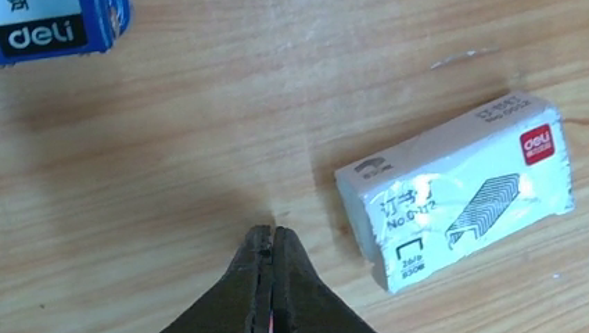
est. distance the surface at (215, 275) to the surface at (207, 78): 5.1cm
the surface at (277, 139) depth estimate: 14.5cm
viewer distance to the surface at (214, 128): 13.9cm
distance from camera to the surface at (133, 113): 13.2cm
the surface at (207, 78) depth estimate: 13.5cm
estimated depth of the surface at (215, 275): 15.3cm
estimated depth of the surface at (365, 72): 14.6cm
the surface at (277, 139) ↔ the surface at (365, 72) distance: 2.7cm
